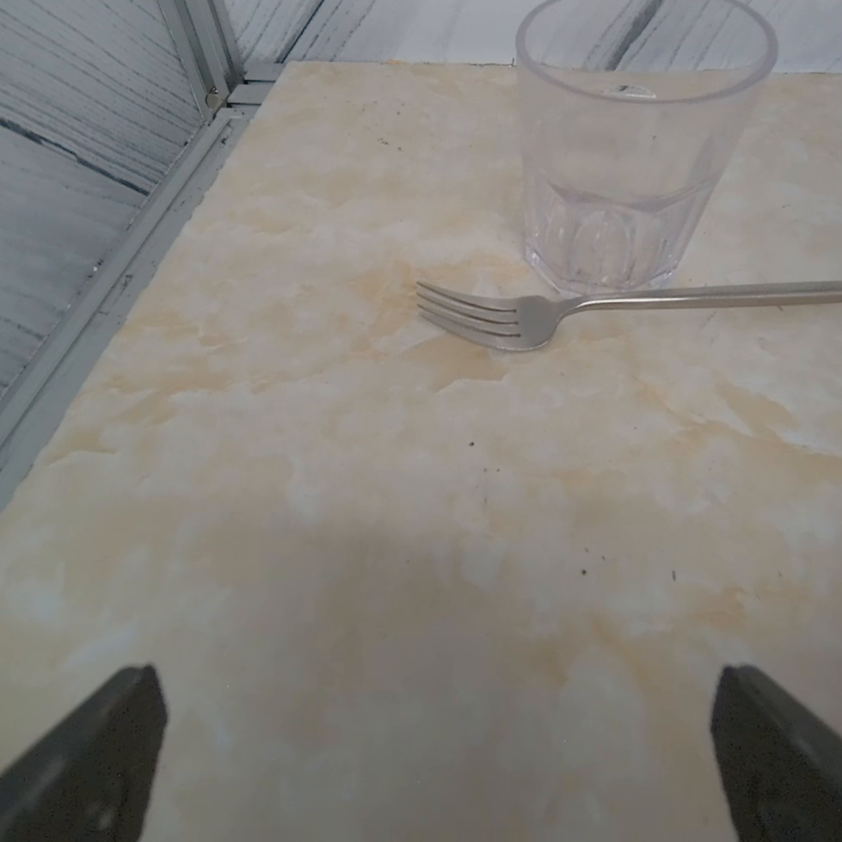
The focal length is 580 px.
Please say whether the fork at (511,323) lies to the right of the robot's hand.
=> Yes
Forward distance along the tool axis, fingertips to the fork at (511,323)?
=> 5.9 inches
